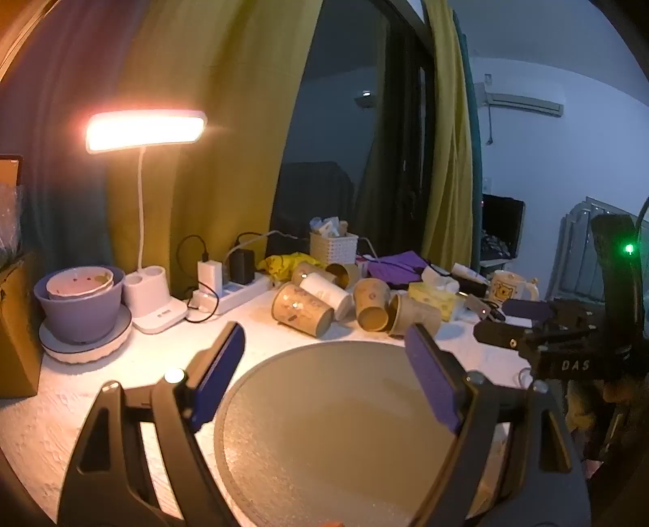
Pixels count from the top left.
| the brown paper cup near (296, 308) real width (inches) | 2.3 |
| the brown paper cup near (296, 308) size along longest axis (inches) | 3.8 |
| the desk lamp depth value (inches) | 13.6 |
